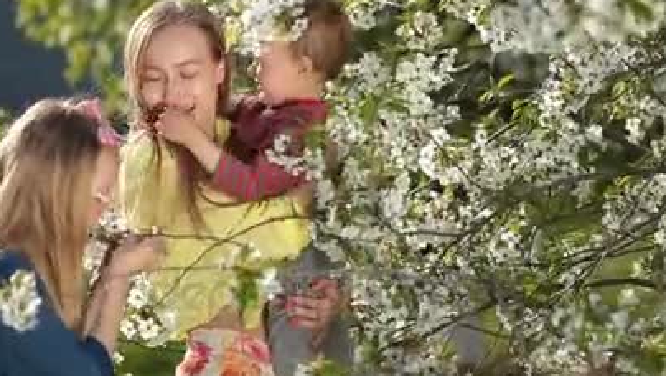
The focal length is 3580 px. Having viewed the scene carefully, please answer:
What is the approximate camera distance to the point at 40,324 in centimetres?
551

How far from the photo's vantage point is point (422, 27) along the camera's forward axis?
5899mm

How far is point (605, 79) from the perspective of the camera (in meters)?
5.86

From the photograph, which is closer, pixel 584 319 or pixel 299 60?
pixel 584 319

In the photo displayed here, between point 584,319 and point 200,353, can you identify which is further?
point 200,353

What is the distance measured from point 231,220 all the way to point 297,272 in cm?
104

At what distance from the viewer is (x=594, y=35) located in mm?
4617

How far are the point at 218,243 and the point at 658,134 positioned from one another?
1069 mm

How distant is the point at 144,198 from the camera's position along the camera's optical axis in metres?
6.33

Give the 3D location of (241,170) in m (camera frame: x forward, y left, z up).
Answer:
(6.08, 0.16, 0.03)

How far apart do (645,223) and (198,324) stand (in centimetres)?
100

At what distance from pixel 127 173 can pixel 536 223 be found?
0.85m

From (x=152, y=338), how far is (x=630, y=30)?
1.94 m

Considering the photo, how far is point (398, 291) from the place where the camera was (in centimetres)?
538

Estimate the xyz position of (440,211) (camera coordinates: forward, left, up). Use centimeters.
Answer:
(593, -18, -4)

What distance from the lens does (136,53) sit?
627 cm

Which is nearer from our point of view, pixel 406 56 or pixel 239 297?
pixel 239 297

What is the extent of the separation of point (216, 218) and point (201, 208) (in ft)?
0.12

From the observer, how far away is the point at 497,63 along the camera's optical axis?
9.20 metres

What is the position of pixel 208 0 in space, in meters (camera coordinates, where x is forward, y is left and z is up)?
(6.70, 0.23, 0.35)

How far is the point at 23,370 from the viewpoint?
5.56 m
